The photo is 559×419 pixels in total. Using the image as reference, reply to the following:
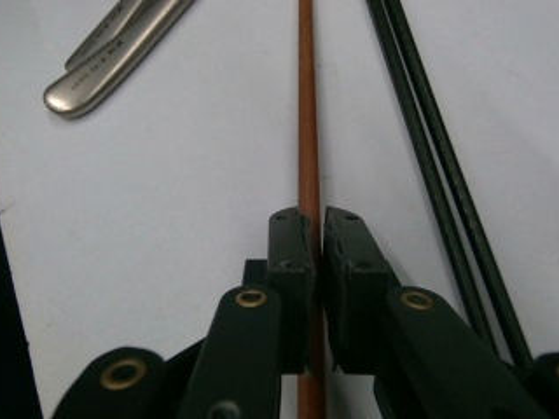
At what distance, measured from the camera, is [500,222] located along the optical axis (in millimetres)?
115

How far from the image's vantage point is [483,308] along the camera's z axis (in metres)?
0.105

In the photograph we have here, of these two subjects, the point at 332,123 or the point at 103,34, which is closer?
the point at 332,123

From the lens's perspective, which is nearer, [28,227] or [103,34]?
[28,227]

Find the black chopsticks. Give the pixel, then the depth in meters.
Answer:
(428, 157), 0.123 meters

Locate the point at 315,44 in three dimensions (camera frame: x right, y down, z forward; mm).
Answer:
(14, -66, 151)

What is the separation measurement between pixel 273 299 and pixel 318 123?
8.4 centimetres

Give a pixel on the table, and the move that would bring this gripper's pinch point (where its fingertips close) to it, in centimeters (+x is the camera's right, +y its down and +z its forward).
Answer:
(149, 219), offset (-5.1, -0.3, 1.6)

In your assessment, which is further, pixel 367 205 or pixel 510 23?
pixel 510 23

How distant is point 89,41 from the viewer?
0.161 m

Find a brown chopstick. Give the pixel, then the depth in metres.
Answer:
[306, 105], 0.136 metres

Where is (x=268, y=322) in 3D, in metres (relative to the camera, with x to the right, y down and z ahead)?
(-0.002, 0.018, 0.062)

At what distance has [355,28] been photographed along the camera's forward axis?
0.152m

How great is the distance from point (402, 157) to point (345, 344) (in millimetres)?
74

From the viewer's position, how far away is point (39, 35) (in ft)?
0.561

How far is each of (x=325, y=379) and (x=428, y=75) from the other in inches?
4.40

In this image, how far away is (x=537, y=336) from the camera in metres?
0.102

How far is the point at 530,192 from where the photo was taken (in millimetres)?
118

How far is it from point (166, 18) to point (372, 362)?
0.156 m

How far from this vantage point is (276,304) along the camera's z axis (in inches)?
2.62
